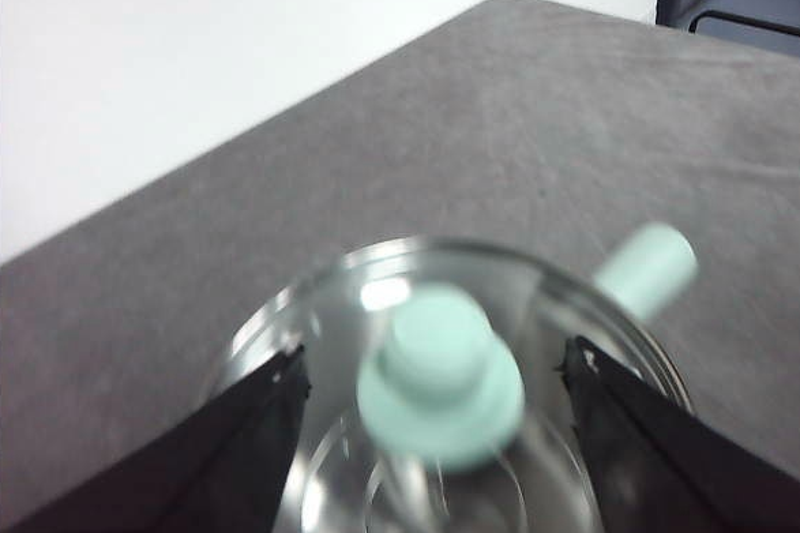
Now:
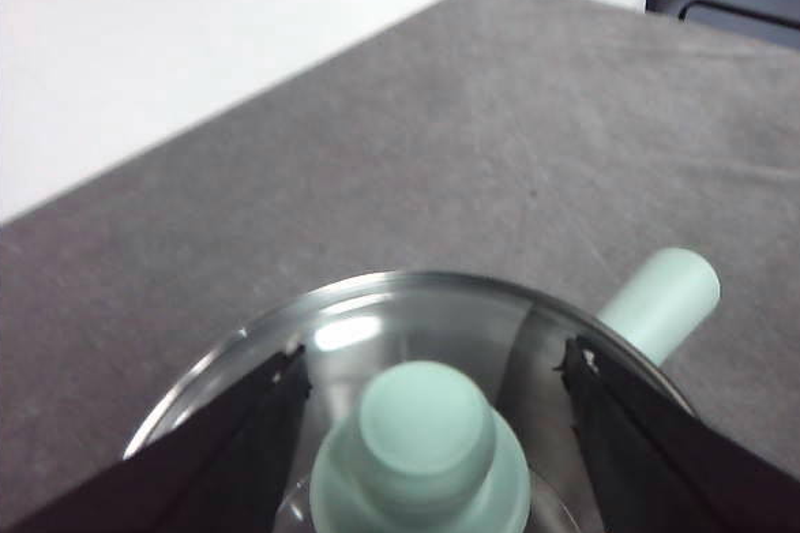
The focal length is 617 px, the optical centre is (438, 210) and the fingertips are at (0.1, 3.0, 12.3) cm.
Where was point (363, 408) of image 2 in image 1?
[396, 323]
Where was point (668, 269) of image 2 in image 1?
[649, 240]
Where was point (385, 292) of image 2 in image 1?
[409, 261]
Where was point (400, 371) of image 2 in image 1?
[422, 298]
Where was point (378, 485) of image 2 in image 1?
[408, 379]
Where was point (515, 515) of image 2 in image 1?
[509, 410]
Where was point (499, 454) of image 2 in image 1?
[498, 365]
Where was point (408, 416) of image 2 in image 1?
[429, 328]
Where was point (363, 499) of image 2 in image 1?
[396, 393]
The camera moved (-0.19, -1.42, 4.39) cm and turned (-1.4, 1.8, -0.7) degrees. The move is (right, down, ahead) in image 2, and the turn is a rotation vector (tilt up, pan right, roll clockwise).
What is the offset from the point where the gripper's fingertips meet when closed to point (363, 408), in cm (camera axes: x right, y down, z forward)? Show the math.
Match in image 1: (396, 323)
Lens distortion: small
With the camera's turn undone = (396, 323) rotated by (1.4, -1.8, 0.7) degrees = (375, 307)
Shift in y = 307 - 408 = -101 px
Pixels from centre = 307 - 210 = 97 px
Depth = (focal length * move down - pixels from centre * move ahead) / shift = (617 * (-1.42) - 97 * 4.39) / (-101) = (-876.14 - 425.83) / (-101) = -1301.97 / (-101) = 12.9 cm
Right of the camera = (x - centre x) * depth / focal length = (363 - 438) * 12.9 / 617 = -1.6 cm
Down from the camera = (y - centre y) * depth / focal length = (408 - 210) * 12.9 / 617 = 4.1 cm
From the fingertips = (right, down, depth) - fingertips = (-1.6, 4.1, 12.9) - (0.1, 3.0, 12.3) = (-1.7, 1.1, 0.6) cm
If I closed now, would that point be between the fingertips? maybe
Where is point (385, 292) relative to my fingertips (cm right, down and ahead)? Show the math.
Match in image 1: (409, 261)
Lens distortion: small
With the camera's turn undone = (409, 261) rotated by (1.4, -1.8, 0.7) degrees = (389, 245)
Shift in y = 245 - 292 = -47 px
Pixels from centre = 245 - 210 = 35 px
Depth = (focal length * move down - pixels from centre * move ahead) / shift = (617 * (-1.42) - 35 * 4.39) / (-47) = (-876.14 - 153.65) / (-47) = -1029.79 / (-47) = 21.9 cm
Right of the camera = (x - centre x) * depth / focal length = (385 - 438) * 21.9 / 617 = -1.9 cm
Down from the camera = (y - centre y) * depth / focal length = (292 - 210) * 21.9 / 617 = 2.9 cm
From the fingertips = (right, down, depth) - fingertips = (-1.9, 2.9, 21.9) - (0.1, 3.0, 12.3) = (-2.0, -0.1, 9.6) cm
If I closed now, would that point be between the fingertips? no
